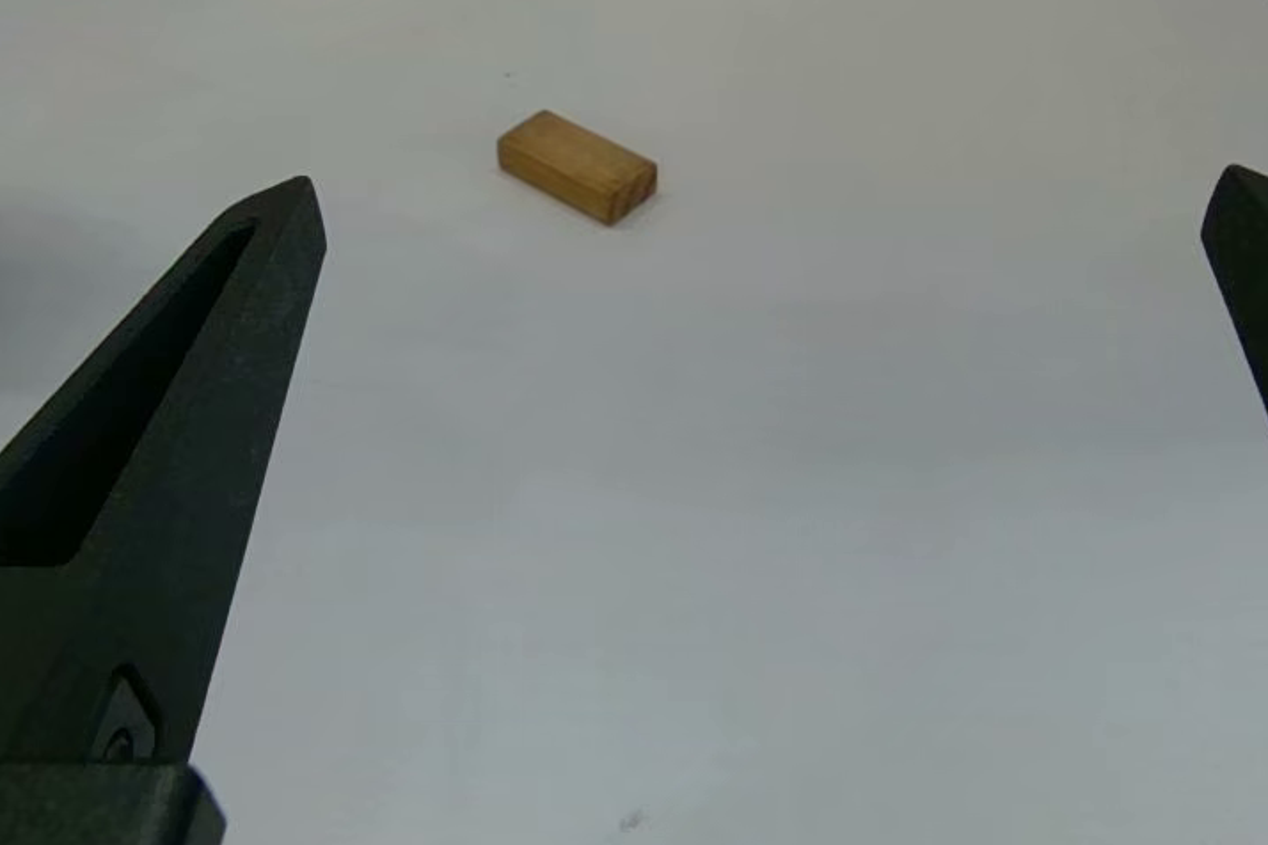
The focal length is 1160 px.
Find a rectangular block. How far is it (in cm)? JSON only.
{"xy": [553, 150], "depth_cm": 44.3}
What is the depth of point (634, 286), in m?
0.413
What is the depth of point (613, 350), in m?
0.390
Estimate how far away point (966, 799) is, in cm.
27.6
